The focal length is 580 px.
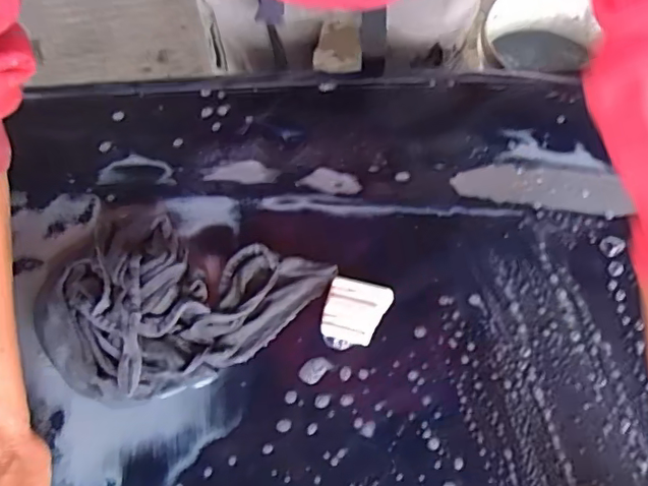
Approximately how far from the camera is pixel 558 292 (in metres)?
0.528

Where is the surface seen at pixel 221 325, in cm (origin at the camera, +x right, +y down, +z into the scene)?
(-8.2, 6.6, 47.1)

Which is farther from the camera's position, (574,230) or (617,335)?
(574,230)

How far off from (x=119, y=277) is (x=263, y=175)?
17.7 cm

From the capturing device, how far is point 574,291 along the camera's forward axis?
531 millimetres

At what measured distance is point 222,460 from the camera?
1.446 feet

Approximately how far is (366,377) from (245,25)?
1.740 ft

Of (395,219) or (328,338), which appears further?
(395,219)

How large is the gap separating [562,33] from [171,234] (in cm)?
117.7

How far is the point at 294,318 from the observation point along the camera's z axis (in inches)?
19.42

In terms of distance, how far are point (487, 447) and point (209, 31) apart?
2.223 feet

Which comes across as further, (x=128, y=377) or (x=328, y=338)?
(x=328, y=338)

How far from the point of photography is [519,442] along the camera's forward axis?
458mm

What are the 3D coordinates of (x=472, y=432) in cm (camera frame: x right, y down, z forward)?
(11.8, 15.0, 45.9)

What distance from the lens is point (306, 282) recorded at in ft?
1.653

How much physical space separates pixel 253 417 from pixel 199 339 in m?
0.074

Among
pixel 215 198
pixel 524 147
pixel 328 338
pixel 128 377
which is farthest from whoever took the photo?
pixel 524 147

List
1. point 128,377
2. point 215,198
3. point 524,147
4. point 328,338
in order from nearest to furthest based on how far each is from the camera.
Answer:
point 128,377 < point 328,338 < point 215,198 < point 524,147

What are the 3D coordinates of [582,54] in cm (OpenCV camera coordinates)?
(61.0, -44.5, 131.6)

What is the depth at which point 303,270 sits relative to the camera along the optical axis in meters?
0.512

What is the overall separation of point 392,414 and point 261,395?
104mm

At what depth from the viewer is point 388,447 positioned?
1.475 ft

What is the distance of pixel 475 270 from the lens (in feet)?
1.745
